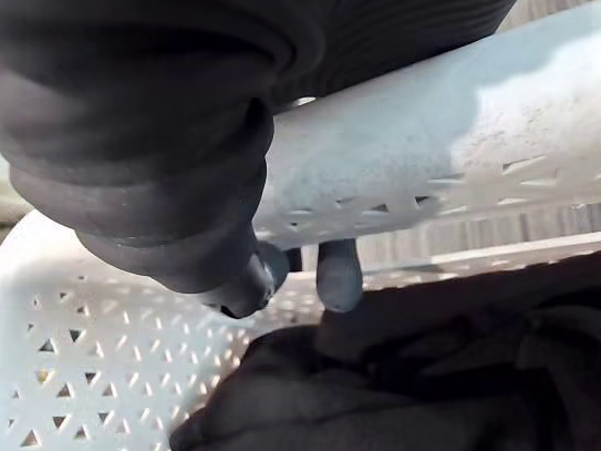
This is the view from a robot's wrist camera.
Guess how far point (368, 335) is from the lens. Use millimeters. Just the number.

187

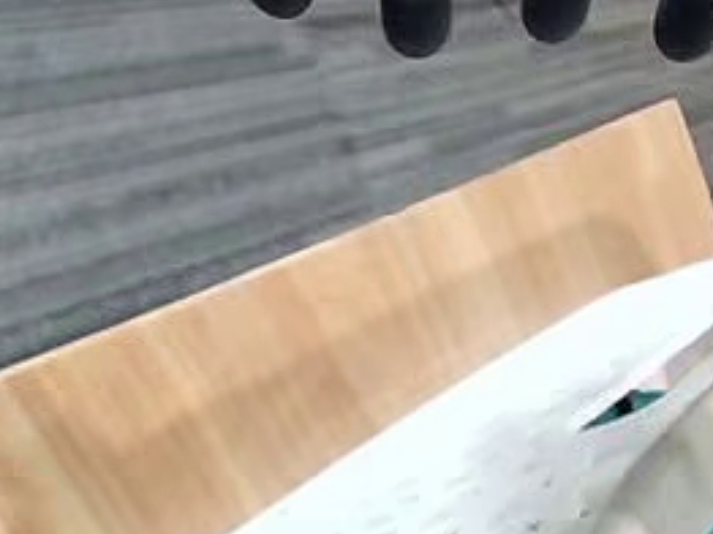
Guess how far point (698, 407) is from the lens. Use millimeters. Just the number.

115

